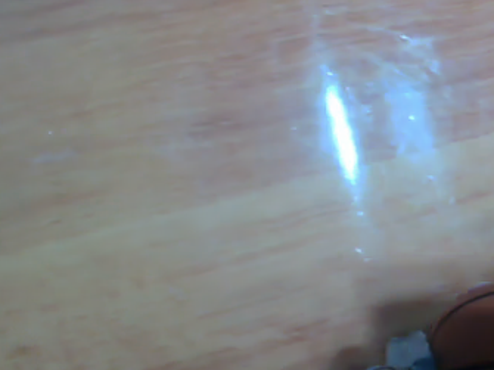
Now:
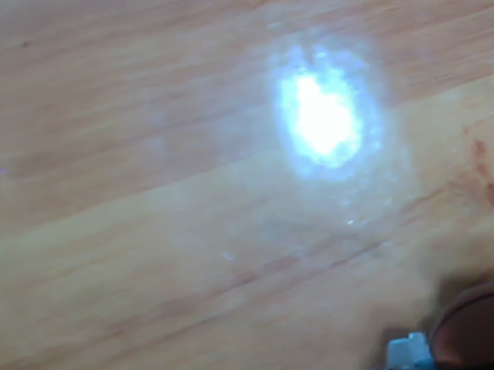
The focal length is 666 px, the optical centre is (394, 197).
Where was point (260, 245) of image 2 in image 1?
[477, 247]
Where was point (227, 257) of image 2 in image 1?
[437, 258]
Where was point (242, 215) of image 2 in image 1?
[459, 209]
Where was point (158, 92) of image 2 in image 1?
[372, 50]
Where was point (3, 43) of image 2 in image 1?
out of view
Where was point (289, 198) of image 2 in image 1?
out of view
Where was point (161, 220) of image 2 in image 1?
[361, 206]
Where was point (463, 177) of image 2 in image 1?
out of view
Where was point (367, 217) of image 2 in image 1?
out of view
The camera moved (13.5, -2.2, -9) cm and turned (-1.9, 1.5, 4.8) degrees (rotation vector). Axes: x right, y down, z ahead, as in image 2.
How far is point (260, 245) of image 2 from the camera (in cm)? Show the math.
In image 1: (477, 247)
Lens distortion: small
Corrected for the turn = (477, 247) rotated by (1.9, -1.5, -4.8) degrees = (462, 218)
Disparity in x = 462 − 260 = 202 px
Pixels from centre = 462 − 394 = 68 px
Depth = (focal length × move right − pixels from centre × move ahead) / disparity = (666 × 13.5 − 68 × (-9)) / 202 = (8991 − (-612)) / 202 = 9603 / 202 = 47.5 cm
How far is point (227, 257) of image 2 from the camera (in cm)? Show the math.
In image 1: (437, 258)
Lens distortion: small
Corrected for the turn = (437, 258) rotated by (1.9, -1.5, -4.8) degrees = (423, 233)
Disparity in x = 423 − 227 = 196 px
Pixels from centre = 423 − 394 = 29 px
Depth = (focal length × move right − pixels from centre × move ahead) / disparity = (666 × 13.5 − 29 × (-9)) / 196 = (8991 − (-261)) / 196 = 9252 / 196 = 47.2 cm
